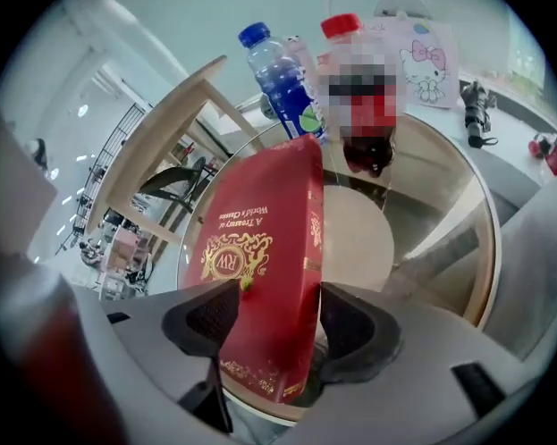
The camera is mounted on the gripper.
> I need to know which of point 168,214 and point 207,147 is farther from the camera.
point 168,214
> From where the camera sits, does point 219,154 lie nearer than point 213,122? Return a boolean.
false
> Along the viewing direction, how far away is point 164,243, in cm? No need to be exact. Write numbers in words.
one hundred seventy centimetres
> Taking depth into account, what's the distance between point 213,122 and point 232,152, in cm? No need to be exact. Write numbers in words.
forty centimetres
> Could you tell me how far apart point 207,147 and point 168,214 really are, in cm? No need to be exact. Write numbers in words.
one hundred twenty-eight centimetres
> Give me the range from the camera to point 202,127. (Unit: cm) No need to be exact. Write numbers in words.
one hundred thirty-two centimetres
> How far back from the lens is point 232,152, in cm? No need to be exact. Write numbers in words.
one hundred forty-two centimetres
